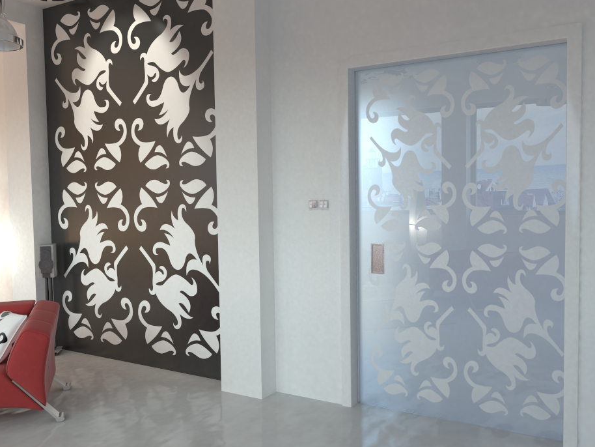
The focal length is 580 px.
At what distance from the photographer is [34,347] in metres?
3.99

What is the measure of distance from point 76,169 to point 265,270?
8.26ft

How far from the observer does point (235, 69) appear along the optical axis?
4.43 meters

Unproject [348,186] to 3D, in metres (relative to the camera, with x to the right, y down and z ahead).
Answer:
(0.37, -0.27, 4.18)

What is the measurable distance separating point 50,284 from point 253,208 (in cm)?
267

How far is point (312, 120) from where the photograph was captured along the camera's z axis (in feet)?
14.2

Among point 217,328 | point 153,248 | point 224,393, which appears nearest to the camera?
point 224,393

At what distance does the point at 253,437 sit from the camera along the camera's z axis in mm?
3763

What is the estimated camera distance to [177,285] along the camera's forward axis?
5.14 metres

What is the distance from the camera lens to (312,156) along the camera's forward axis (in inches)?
171

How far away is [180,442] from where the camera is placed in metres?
3.70

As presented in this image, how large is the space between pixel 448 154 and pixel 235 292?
1.92 m

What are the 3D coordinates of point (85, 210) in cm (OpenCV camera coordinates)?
(-210, -13, 574)

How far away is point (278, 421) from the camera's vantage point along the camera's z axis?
158 inches

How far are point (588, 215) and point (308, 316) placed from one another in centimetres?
208

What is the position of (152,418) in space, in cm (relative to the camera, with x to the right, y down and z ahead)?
(-103, 139, 412)

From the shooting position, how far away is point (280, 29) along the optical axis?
4440 mm

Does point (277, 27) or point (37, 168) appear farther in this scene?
point (37, 168)

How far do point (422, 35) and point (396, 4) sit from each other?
0.99 feet

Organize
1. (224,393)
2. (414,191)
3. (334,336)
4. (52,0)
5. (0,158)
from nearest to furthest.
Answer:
(414,191) < (334,336) < (224,393) < (52,0) < (0,158)

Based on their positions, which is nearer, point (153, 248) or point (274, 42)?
point (274, 42)

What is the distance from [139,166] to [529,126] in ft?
11.1

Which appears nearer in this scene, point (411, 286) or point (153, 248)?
point (411, 286)
